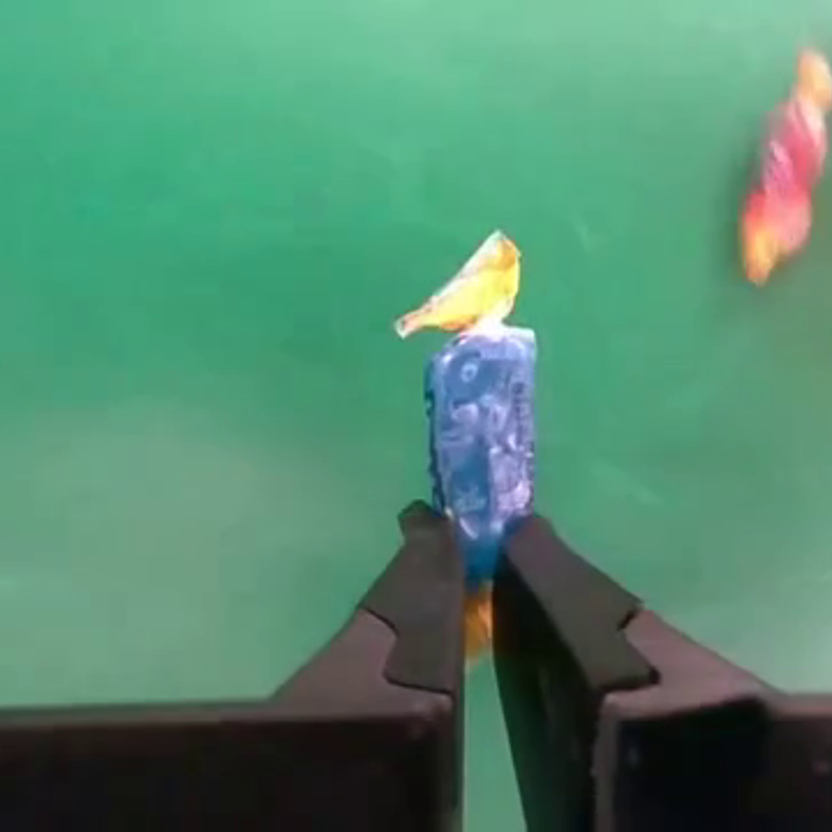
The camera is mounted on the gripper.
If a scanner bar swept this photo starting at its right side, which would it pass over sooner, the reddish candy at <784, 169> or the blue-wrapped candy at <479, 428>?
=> the reddish candy
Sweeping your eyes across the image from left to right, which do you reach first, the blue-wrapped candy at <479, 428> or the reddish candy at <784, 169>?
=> the blue-wrapped candy
